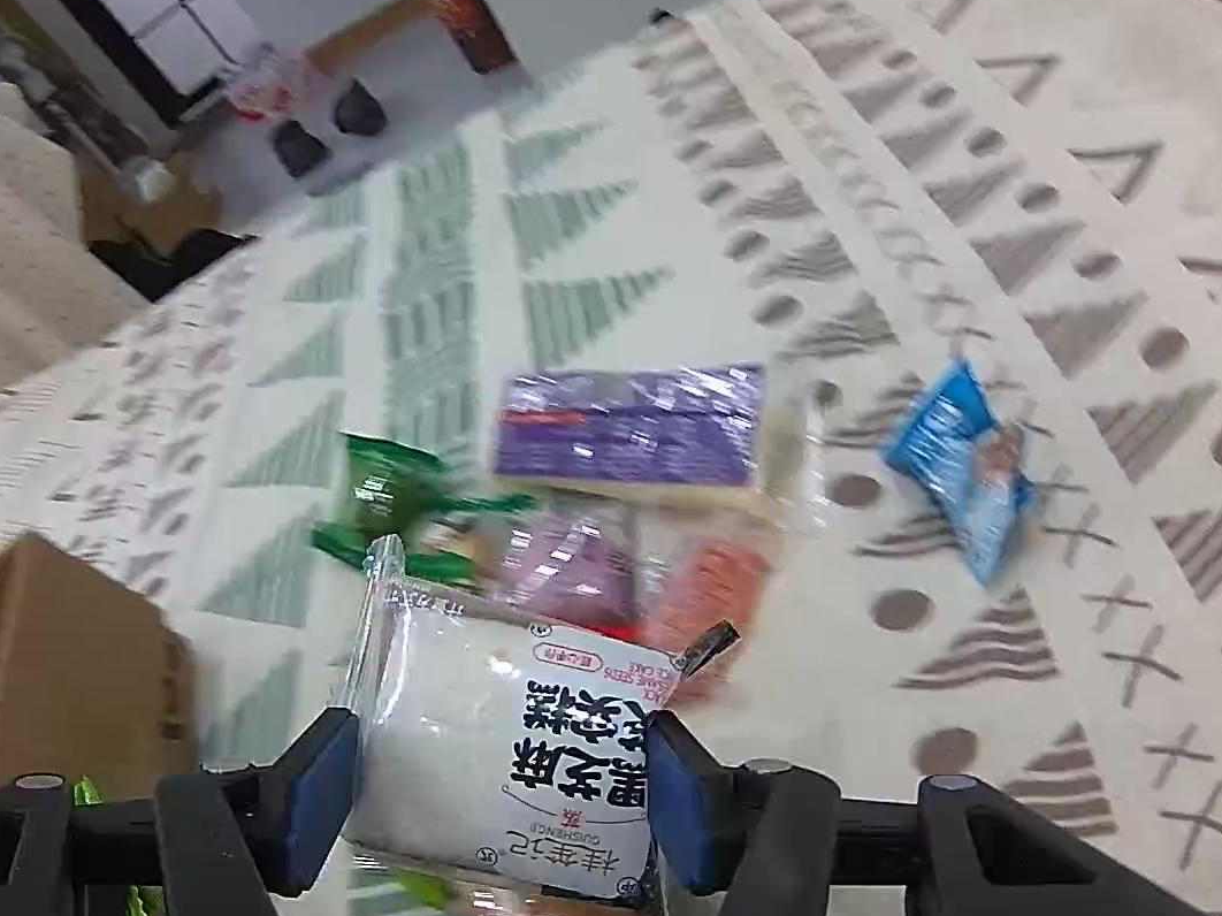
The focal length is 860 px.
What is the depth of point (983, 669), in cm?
20.0
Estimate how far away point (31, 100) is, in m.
2.501
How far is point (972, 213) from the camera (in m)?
0.288
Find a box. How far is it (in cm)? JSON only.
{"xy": [16, 695], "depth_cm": 25.0}
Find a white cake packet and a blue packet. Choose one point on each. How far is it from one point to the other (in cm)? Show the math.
White cake packet: at (511, 753), depth ≈ 13.4 cm
Blue packet: at (965, 465), depth ≈ 21.4 cm
Offset in the image plane ≈ 13.9 cm
Depth offset = 21.4 − 13.4 = 8.0 cm
Distance = √(offset in the image plane² + depth offset²) = √(13.9² + 8.0²) = 16.0 cm
